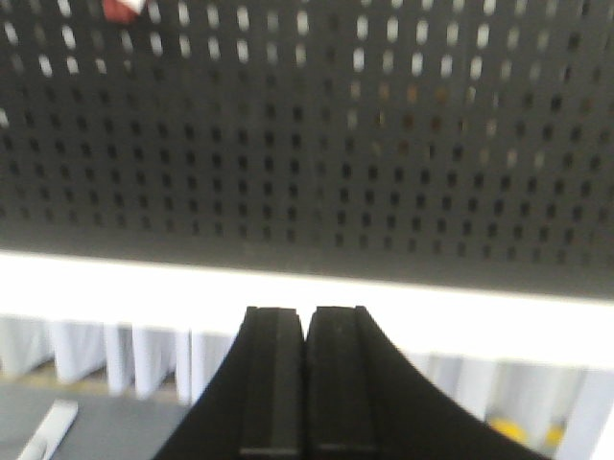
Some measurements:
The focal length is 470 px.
[request] Is point (311, 258) at less than 20 centimetres from the camera? Answer yes or no.
[reply] no
[request] Kindly provide the distance between point (316, 118) and point (341, 34). Give it in centimeters.
[reply] about 4.7 centimetres
[request] Point (249, 112) is how far from point (311, 258)? Give it in centimeters.
[reply] about 10.3 centimetres
[request] What is the Euclidean distance between point (337, 57) and point (207, 100)? Give it in centimeters.
[reply] about 7.7 centimetres
[request] Estimate the distance between the camera and point (337, 57). Give it in centimeters.
[reply] about 25.9 centimetres
